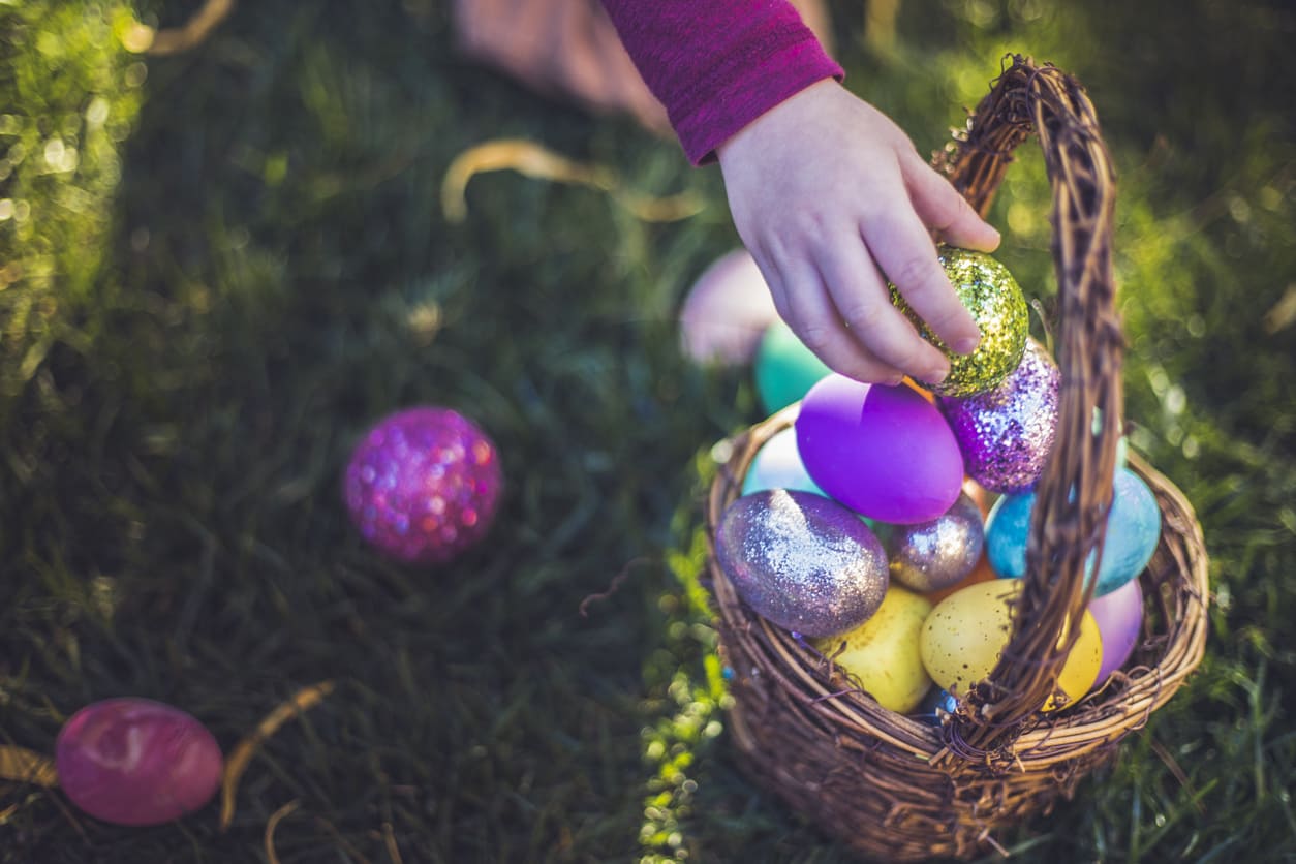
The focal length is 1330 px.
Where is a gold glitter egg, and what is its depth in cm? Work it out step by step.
Pixel: (988, 316)
Edges: (976, 251), (980, 392)
Apparent size = √((980 - 976)² + (392 - 251)²) = 141 px
True size ≈ 4.2 cm
Depth = focal length · true size / apparent size = 1330 · 4.2 / 141 = 39.6 cm
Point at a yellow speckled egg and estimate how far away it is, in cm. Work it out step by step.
Pixel: (986, 637)
Edges: (923, 627), (1102, 660)
Apparent size = √((1102 - 923)² + (660 - 627)²) = 182 px
True size ≈ 5.5 cm
Depth = focal length · true size / apparent size = 1330 · 5.5 / 182 = 40.2 cm
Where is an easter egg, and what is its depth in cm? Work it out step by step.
Pixel: (1116, 546)
Edges: (985, 540), (1160, 529)
Apparent size = √((1160 - 985)² + (540 - 529)²) = 175 px
True size ≈ 5.4 cm
Depth = focal length · true size / apparent size = 1330 · 5.4 / 175 = 41.0 cm
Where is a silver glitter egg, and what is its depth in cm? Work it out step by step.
Pixel: (802, 561)
Edges: (720, 518), (881, 603)
Apparent size = √((881 - 720)² + (603 - 518)²) = 182 px
True size ≈ 5.4 cm
Depth = focal length · true size / apparent size = 1330 · 5.4 / 182 = 39.5 cm
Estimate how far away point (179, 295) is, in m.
0.591
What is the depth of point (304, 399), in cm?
57.3
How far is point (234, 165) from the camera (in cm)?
64.6
